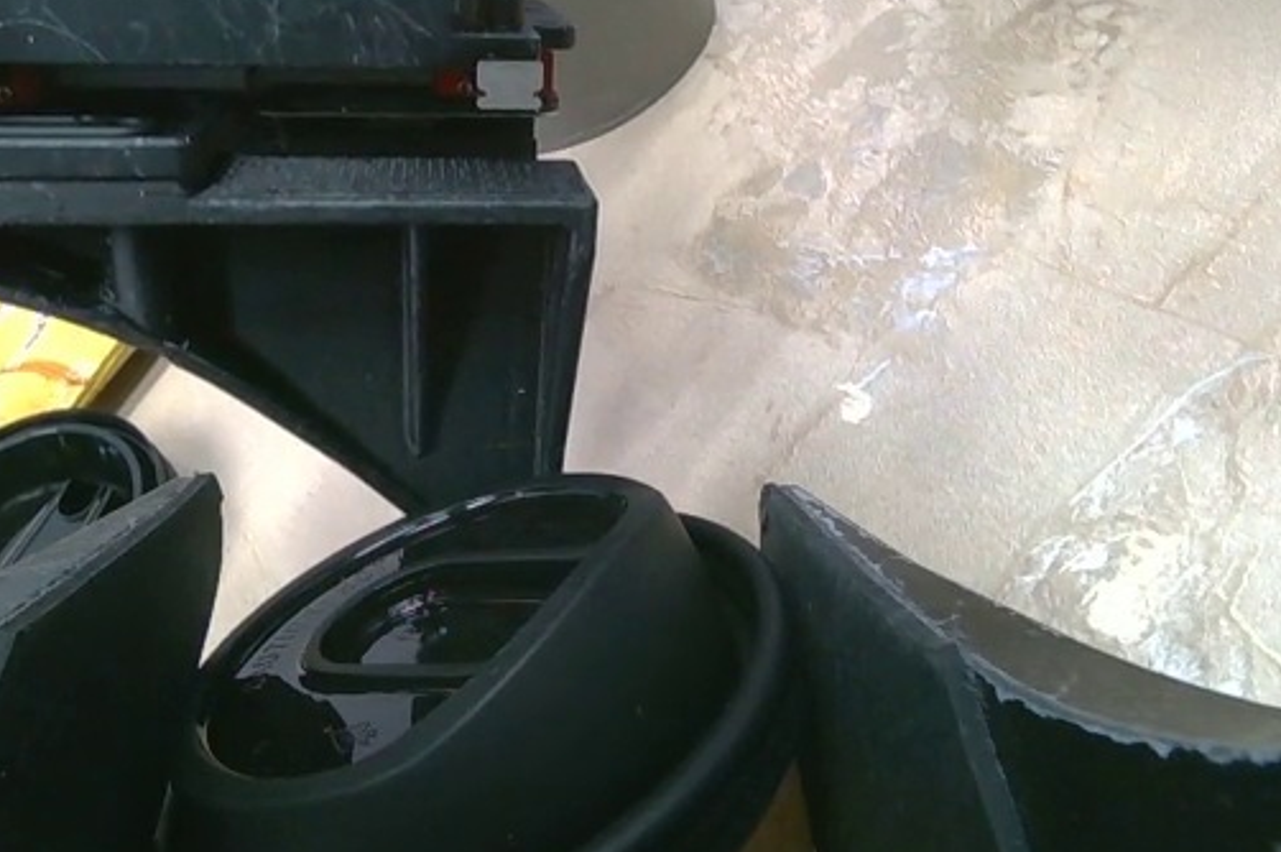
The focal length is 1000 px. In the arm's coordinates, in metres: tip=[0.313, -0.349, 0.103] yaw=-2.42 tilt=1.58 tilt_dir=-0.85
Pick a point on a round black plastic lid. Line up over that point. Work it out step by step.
Round black plastic lid: pixel (52, 473)
Where the gripper would land: (487, 524)
Offset right in the image ≈ -0.195 m
Offset up in the image ≈ 0.107 m
Image right, in the arm's axes = (cos(yaw), sin(yaw)) = (cos(-2.42), sin(-2.42)) = (-0.751, -0.661)
Image up, in the arm's axes = (-sin(yaw), cos(yaw)) = (0.661, -0.751)
Move = offset right * image right + offset up * image up = -0.195 * (-0.751, -0.661) + 0.107 * (0.661, -0.751) = (0.217, 0.049) m
Target = tip + move = (0.313, -0.349) + (0.217, 0.049) = (0.530, -0.300) m
Distance to move = sqrt(0.217^2 + 0.049^2) = 0.222 m
Lined up before moving (within 0.02 m)? 0.222 >= 0.02, so no
